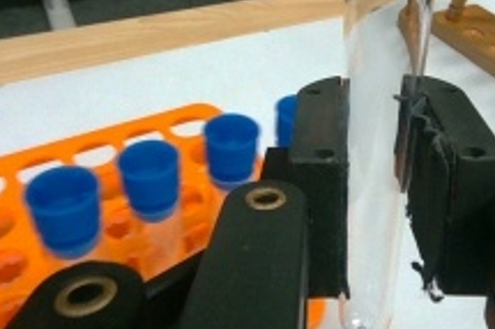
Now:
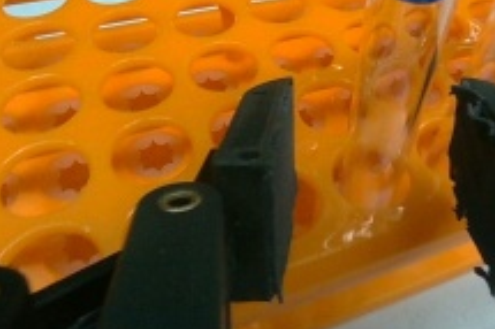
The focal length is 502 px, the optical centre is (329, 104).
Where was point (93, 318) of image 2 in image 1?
on the gripper
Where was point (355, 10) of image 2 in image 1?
hidden
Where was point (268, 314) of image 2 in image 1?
out of view
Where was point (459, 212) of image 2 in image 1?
on the gripper
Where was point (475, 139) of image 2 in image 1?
on the gripper
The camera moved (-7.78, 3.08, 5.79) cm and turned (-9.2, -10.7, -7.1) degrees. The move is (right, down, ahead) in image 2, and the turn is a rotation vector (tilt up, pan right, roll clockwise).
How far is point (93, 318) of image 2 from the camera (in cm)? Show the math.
Same point in image 1: it moves with the camera, so can't triangulate
Depth by eye ≈ 6.4 cm
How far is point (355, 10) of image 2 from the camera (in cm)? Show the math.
Same point in image 1: hidden, so can't triangulate
Depth by eye ≈ 16.0 cm
